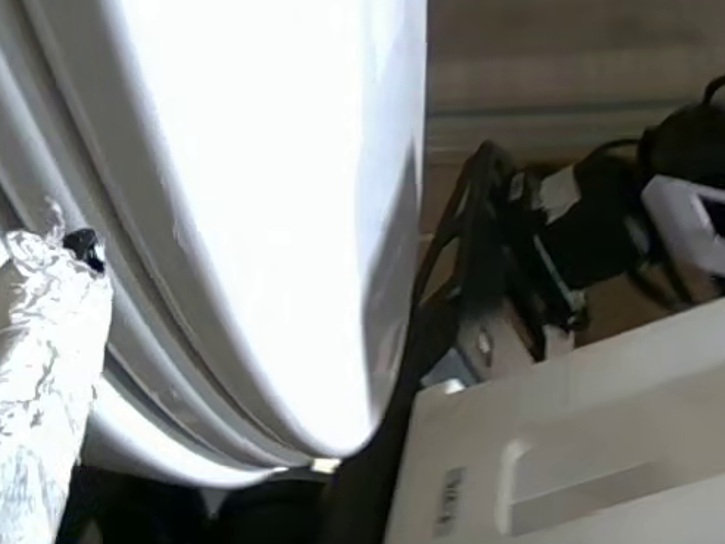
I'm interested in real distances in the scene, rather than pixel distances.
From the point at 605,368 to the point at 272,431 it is 21 cm.
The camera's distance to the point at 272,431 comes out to 23 cm.
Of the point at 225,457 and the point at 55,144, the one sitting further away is the point at 225,457.
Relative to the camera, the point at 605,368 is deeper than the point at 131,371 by 20 cm.
